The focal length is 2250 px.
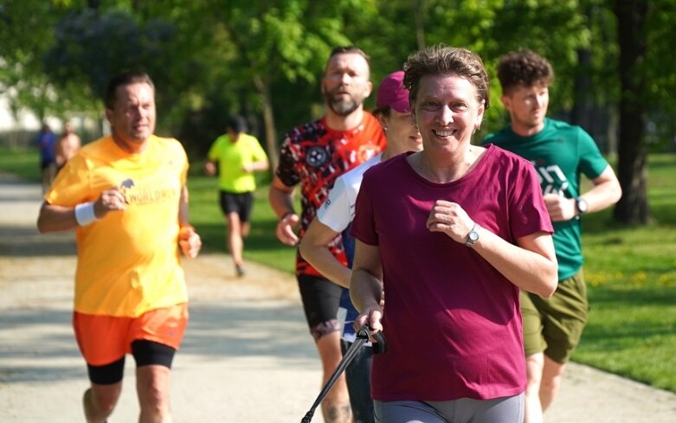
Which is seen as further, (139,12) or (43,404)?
(139,12)

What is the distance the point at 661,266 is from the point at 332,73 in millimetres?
16618

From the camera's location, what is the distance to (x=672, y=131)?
3671cm

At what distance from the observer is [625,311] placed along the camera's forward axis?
2118 cm

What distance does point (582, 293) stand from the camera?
1162cm

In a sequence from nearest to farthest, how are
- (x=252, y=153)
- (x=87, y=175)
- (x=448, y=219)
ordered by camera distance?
(x=448, y=219) → (x=87, y=175) → (x=252, y=153)

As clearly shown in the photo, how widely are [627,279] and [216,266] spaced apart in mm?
6622

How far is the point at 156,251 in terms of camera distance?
10.9m

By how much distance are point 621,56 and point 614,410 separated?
24805 mm

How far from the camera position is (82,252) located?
36.3 ft

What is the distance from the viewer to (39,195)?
210 ft

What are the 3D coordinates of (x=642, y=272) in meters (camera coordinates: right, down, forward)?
(3.60, 0.73, 26.62)

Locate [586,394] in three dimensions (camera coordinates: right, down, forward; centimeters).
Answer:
(162, 119, 1473)

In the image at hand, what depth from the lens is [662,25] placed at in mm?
35188

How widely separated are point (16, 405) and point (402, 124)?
20.4ft

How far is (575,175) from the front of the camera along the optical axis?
1148cm

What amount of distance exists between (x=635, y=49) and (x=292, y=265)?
33.6 ft

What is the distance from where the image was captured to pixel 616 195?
37.6 ft

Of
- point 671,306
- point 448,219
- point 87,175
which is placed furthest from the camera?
point 671,306

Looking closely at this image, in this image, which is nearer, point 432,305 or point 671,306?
point 432,305

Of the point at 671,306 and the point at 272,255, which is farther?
the point at 272,255

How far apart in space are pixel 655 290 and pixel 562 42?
17.3m

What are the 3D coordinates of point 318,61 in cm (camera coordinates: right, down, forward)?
(-37, -281, 4222)
